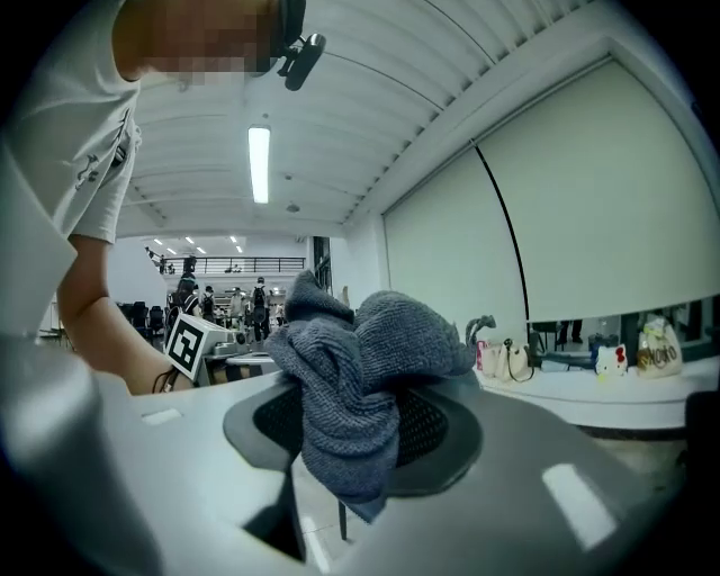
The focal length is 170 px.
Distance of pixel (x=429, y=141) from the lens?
Estimated at 149cm.
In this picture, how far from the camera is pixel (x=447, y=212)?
Around 178cm.
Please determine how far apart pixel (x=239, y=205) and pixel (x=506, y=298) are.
I'd say 400cm.
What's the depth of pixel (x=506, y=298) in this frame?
Roughly 126cm.
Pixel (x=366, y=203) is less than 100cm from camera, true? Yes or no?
No
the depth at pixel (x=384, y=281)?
Somewhere near 268cm.
